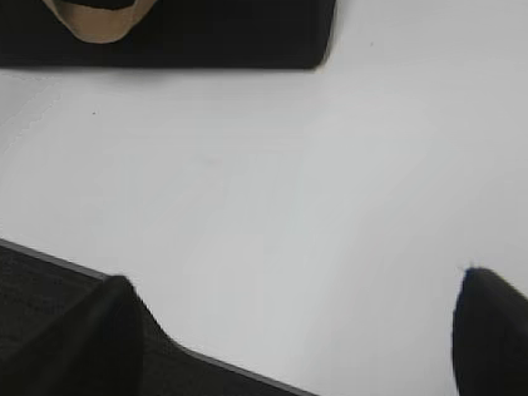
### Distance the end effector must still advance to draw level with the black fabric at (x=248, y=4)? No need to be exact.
31cm

